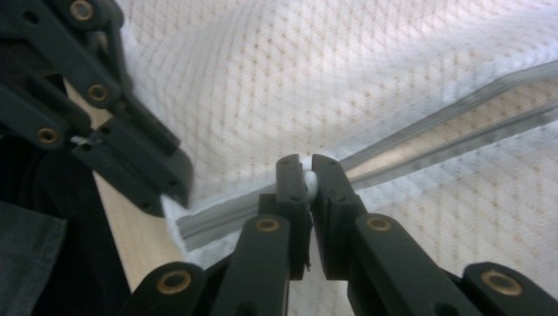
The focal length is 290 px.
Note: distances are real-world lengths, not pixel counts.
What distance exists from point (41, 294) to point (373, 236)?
0.657 ft

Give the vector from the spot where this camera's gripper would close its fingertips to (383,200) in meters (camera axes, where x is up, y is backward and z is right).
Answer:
(-0.013, -0.014, 0.038)

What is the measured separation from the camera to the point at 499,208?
0.399 feet

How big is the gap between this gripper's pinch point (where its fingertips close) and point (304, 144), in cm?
2.7

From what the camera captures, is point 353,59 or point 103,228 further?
point 103,228

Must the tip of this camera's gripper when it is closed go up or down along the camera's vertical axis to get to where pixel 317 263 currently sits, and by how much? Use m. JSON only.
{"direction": "down", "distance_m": 0.034}

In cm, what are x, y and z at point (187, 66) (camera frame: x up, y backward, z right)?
(4.7, -14.8, -4.7)

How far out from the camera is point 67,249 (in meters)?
0.18

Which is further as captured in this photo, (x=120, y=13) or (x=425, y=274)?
(x=120, y=13)

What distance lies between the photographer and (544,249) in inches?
4.60

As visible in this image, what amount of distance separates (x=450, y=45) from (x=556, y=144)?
0.208 feet

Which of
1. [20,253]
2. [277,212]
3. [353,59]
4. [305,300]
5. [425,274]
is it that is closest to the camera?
[425,274]

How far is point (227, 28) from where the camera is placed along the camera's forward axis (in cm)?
15.2

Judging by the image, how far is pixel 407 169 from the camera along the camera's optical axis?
12.9 centimetres

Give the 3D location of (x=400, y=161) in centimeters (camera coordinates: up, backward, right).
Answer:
(-0.2, -13.0, 5.6)

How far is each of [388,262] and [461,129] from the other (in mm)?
103

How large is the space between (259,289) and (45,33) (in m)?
0.10

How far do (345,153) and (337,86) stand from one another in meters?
0.03

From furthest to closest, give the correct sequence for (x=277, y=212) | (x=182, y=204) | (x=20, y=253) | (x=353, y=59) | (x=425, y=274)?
(x=20, y=253) → (x=353, y=59) → (x=182, y=204) → (x=277, y=212) → (x=425, y=274)

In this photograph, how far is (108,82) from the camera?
0.10 meters

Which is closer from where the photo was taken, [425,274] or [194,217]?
[425,274]

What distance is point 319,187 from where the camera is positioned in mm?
87

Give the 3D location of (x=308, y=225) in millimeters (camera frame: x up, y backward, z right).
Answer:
(-18, -77, 8)

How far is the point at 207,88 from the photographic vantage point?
14.5 centimetres

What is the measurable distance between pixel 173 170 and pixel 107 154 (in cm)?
2.2

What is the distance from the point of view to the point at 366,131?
0.13m

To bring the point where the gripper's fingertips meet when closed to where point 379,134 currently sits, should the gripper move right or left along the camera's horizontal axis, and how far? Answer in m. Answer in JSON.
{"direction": "right", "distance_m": 0.038}
